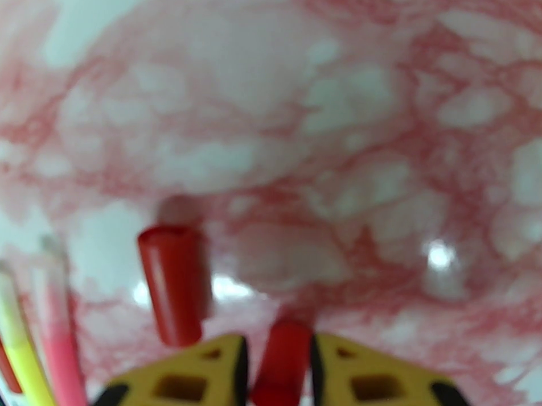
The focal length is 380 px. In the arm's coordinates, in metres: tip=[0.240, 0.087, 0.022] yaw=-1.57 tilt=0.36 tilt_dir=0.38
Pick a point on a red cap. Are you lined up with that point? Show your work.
Red cap: at (286, 361)
Where the gripper would land: (298, 309)
Offset right in the image ≈ -0.001 m
Offset up in the image ≈ -0.005 m
Image right, in the arm's axes = (cos(yaw), sin(yaw)) = (cos(-1.57), sin(-1.57)) = (0.001, -1.000)
Image up, in the arm's axes = (-sin(yaw), cos(yaw)) = (1.000, 0.001)
Move = offset right · image right + offset up · image up = -0.001 · (0.001, -1.000) + (-0.005) · (1.000, 0.001) = (-0.005, 0.001) m
Target = tip + move = (0.240, 0.087) + (-0.005, 0.001) = (0.235, 0.088) m
Distance to move = √((-0.005)² + 0.001²) = 0.005 m
Lined up (within 0.02 m)? 0.005 < 0.02, so yes
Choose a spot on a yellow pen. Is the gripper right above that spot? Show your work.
Yellow pen: at (2, 292)
Where the gripper would land: (298, 309)
Offset right in the image ≈ -0.133 m
Offset up in the image ≈ -0.013 m (as if seen from straight overhead; perspective puts the point's pixel above the landing spot)
Image right, in the arm's axes = (cos(yaw), sin(yaw)) = (cos(-1.57), sin(-1.57)) = (0.001, -1.000)
Image up, in the arm's axes = (-sin(yaw), cos(yaw)) = (1.000, 0.001)
Move = offset right · image right + offset up · image up = -0.133 · (0.001, -1.000) + (-0.013) · (1.000, 0.001) = (-0.013, 0.133) m
Target = tip + move = (0.240, 0.087) + (-0.013, 0.133) = (0.227, 0.220) m
Distance to move = √((-0.013)² + 0.133²) = 0.134 m
Lined up (within 0.02 m)? 0.134 ≥ 0.02, so no
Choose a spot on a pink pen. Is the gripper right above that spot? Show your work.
Pink pen: at (50, 276)
Where the gripper would land: (298, 309)
Offset right in the image ≈ -0.092 m
Offset up in the image ≈ 0.004 m
Image right, in the arm's axes = (cos(yaw), sin(yaw)) = (cos(-1.57), sin(-1.57)) = (0.001, -1.000)
Image up, in the arm's axes = (-sin(yaw), cos(yaw)) = (1.000, 0.001)
Move = offset right · image right + offset up · image up = -0.092 · (0.001, -1.000) + 0.004 · (1.000, 0.001) = (0.004, 0.092) m
Target = tip + move = (0.240, 0.087) + (0.004, 0.092) = (0.244, 0.179) m
Distance to move = √(0.004² + 0.092²) = 0.092 m
Lined up (within 0.02 m)? 0.092 ≥ 0.02, so no
